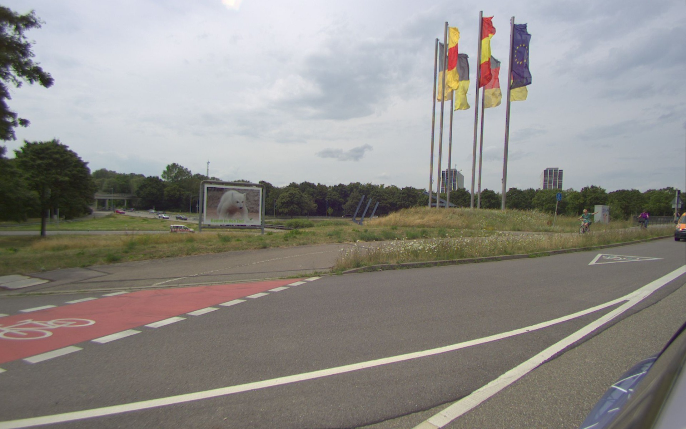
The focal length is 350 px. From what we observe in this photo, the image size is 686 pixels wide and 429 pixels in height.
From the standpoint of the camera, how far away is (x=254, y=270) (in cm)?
989

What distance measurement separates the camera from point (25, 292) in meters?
7.52

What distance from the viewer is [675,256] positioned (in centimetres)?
1288

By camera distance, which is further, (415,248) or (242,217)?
(242,217)

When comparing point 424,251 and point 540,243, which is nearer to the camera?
point 424,251

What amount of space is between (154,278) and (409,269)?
263 inches

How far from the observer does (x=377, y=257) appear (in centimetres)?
1064

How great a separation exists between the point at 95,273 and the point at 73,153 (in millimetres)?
58540

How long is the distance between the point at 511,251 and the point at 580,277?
4.44 metres

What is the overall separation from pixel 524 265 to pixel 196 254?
1054cm

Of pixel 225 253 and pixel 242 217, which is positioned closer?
pixel 225 253

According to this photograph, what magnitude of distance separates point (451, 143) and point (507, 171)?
7.28 metres

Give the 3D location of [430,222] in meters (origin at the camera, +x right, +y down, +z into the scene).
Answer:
(7.87, 0.97, 30.52)

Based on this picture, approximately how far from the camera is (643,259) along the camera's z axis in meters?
11.8

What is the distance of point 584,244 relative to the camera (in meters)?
15.6

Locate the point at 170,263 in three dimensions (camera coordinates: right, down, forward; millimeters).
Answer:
(-5068, 1533, 10679)

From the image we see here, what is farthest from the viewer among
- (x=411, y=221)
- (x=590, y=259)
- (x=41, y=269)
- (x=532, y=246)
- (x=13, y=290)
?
(x=411, y=221)

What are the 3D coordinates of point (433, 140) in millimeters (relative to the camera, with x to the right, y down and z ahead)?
(10726, -7598, 40136)

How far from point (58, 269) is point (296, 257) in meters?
6.64

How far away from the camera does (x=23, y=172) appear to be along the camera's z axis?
46.2 metres

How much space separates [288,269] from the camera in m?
10.2

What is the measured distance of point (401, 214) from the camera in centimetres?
3618

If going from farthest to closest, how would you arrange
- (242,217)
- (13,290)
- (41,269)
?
1. (242,217)
2. (41,269)
3. (13,290)
